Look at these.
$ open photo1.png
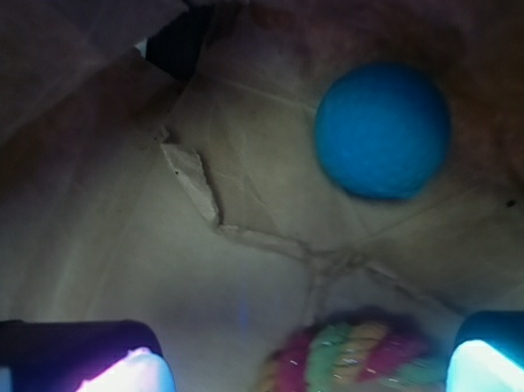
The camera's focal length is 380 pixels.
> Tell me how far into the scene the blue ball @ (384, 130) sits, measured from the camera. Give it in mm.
about 104 mm
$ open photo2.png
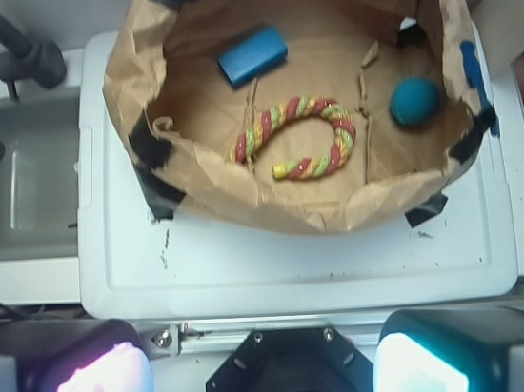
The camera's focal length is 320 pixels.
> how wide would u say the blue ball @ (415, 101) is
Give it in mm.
about 41 mm
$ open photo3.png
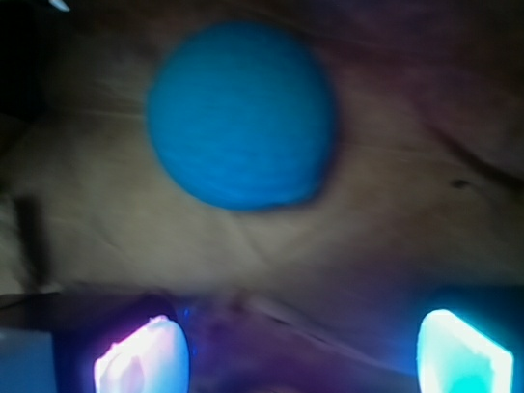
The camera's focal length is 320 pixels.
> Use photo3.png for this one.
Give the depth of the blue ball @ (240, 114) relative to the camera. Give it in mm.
about 60 mm
